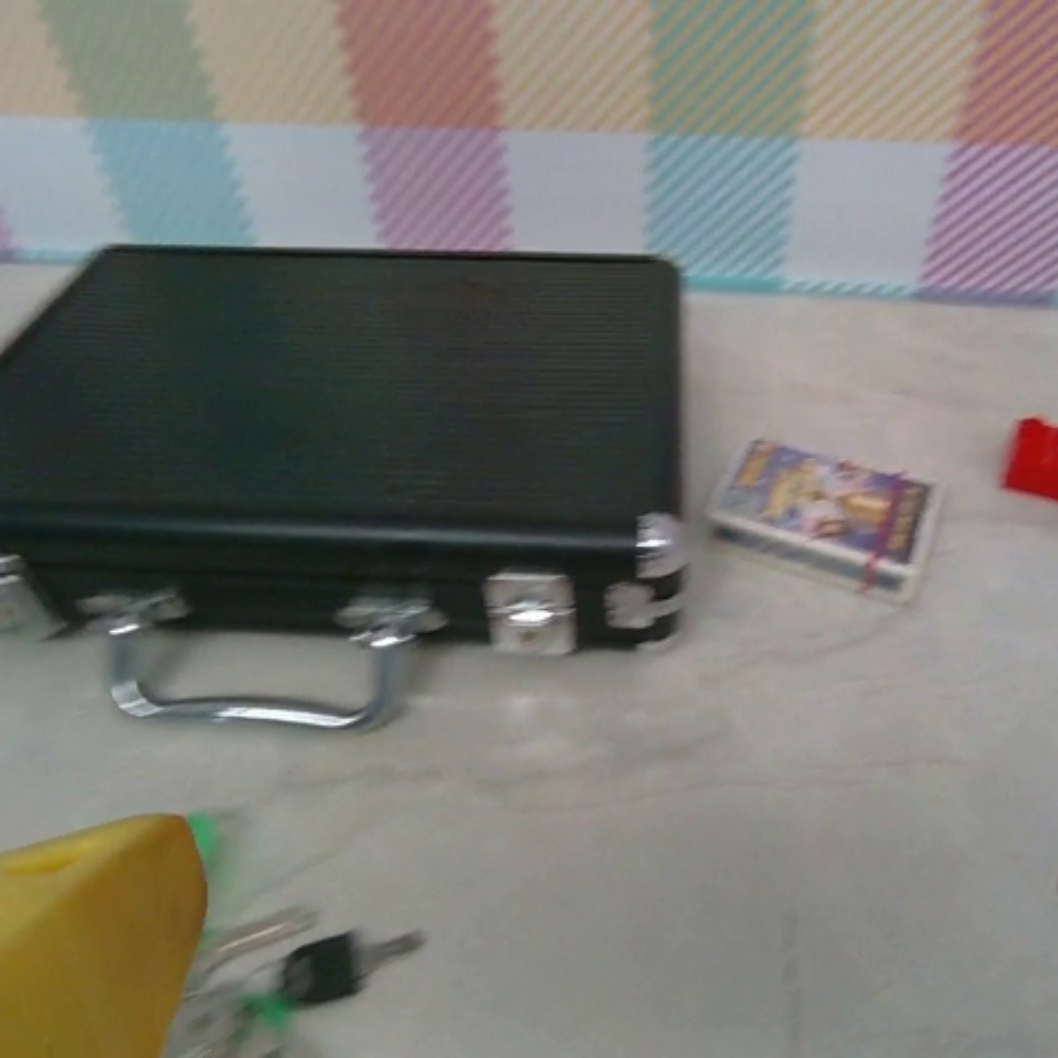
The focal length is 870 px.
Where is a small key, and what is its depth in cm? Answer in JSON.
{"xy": [325, 970], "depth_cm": 24.8}
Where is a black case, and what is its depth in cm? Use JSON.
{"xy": [270, 439], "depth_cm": 32.2}
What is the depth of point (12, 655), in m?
0.33
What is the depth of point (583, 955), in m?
0.25
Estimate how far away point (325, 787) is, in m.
0.29
